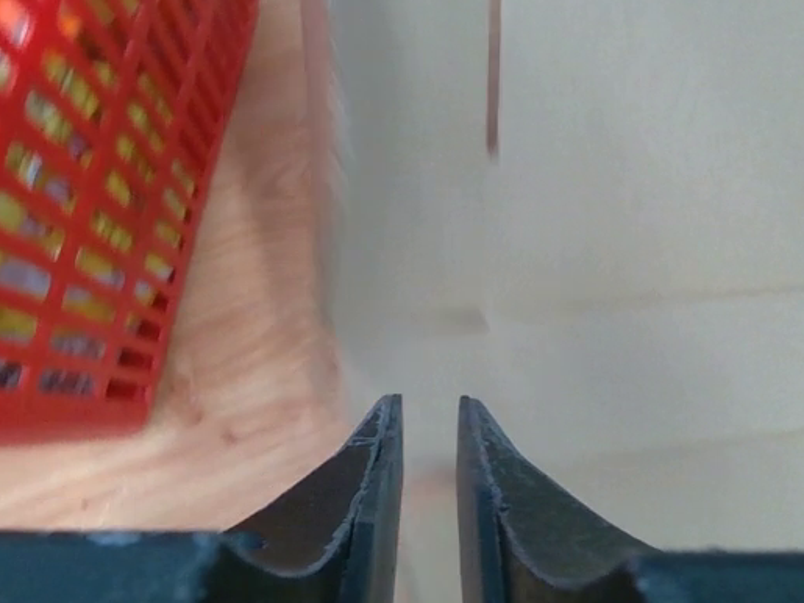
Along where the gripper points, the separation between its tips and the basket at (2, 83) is 3.4 in.
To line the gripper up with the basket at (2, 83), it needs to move 4.6 in left.
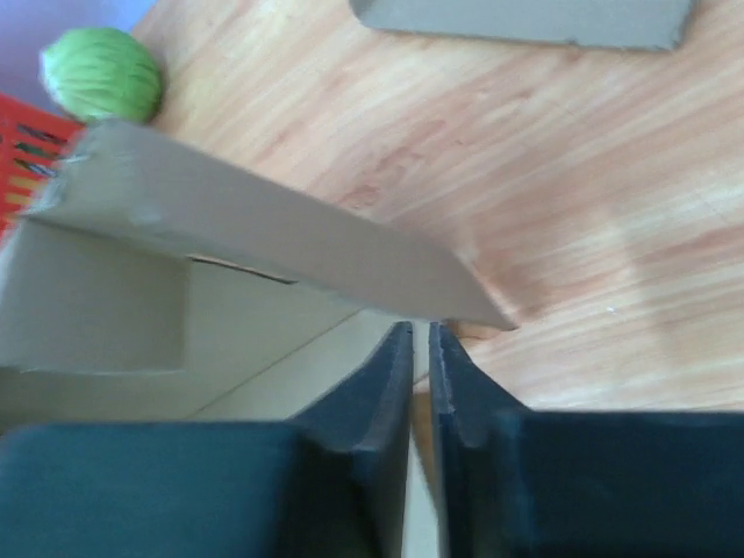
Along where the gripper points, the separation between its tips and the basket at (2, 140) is 10.3 in.
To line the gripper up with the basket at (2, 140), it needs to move 13.4 in left.
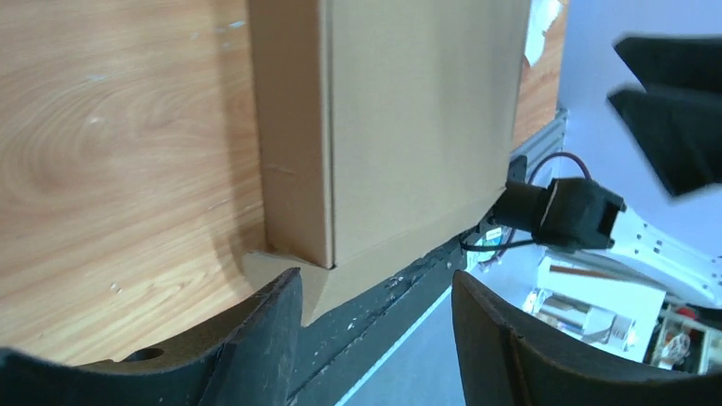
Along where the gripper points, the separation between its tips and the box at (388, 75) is 5.5 in.
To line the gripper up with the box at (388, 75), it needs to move 0.2 in right.
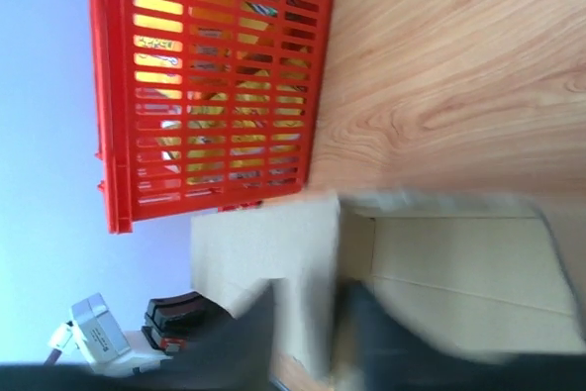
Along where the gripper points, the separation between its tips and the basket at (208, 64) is 12.6 in.
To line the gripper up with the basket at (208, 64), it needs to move 4.1 in left.
